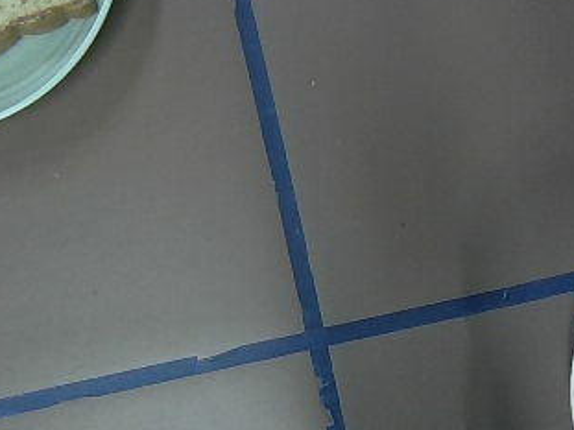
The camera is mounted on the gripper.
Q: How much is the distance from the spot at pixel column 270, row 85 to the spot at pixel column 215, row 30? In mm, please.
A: About 41 mm
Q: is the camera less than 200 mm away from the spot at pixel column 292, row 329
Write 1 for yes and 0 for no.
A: 0
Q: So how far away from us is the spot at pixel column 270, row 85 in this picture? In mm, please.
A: About 458 mm
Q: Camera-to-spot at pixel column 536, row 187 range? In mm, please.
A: About 452 mm
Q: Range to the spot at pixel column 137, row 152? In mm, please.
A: About 458 mm
